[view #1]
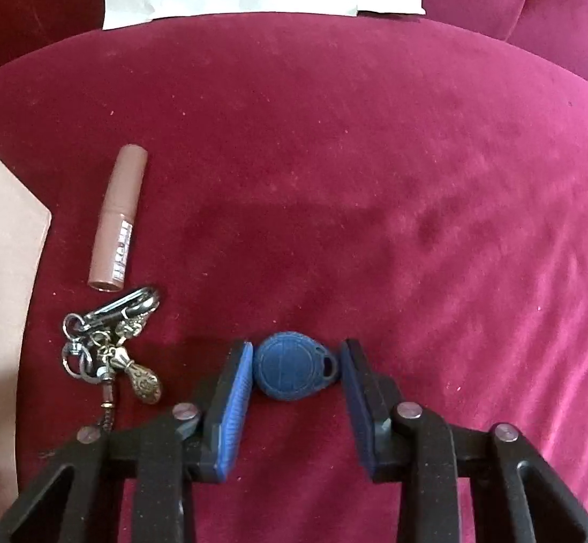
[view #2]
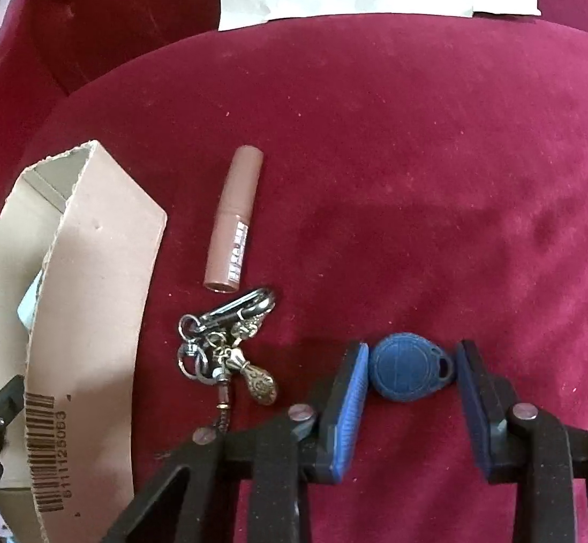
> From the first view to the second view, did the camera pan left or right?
Left.
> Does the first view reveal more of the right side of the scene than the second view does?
Yes.
